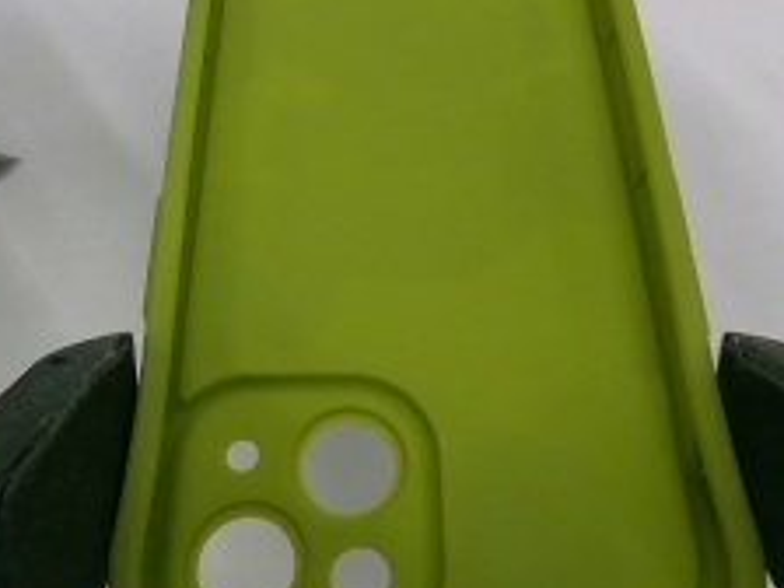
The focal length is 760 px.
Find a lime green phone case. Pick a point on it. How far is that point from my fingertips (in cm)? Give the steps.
Where the fingertips would meet: pixel (414, 385), depth ≈ 11.2 cm
Lime green phone case: pixel (425, 278), depth ≈ 10.0 cm
Ahead = object depth - fingertip depth = 10.0 - 11.2 = -1.2 cm
Right of the fingertips ≈ 0.1 cm
Down from the fingertips ≈ -1.5 cm
Straight-line distance = √(ahead² + right² + down²) = √((-1.2)² + 0.1² + (-1.5)²) = 1.9 cm
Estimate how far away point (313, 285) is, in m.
0.099
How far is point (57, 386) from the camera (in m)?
0.079
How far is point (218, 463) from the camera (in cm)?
8.9
